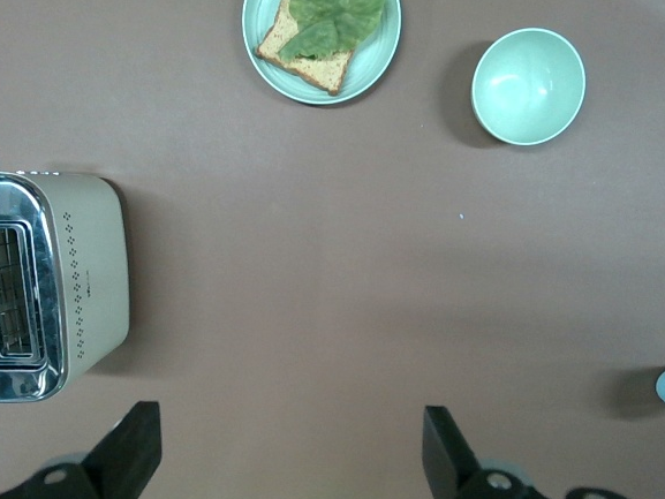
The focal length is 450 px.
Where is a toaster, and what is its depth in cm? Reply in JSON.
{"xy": [42, 233], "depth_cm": 45.2}
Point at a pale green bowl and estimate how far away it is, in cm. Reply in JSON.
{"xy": [528, 89], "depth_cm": 57.2}
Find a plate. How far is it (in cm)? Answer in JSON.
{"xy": [375, 53], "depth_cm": 56.9}
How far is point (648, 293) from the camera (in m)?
0.626
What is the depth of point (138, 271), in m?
0.639
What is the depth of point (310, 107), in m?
0.594
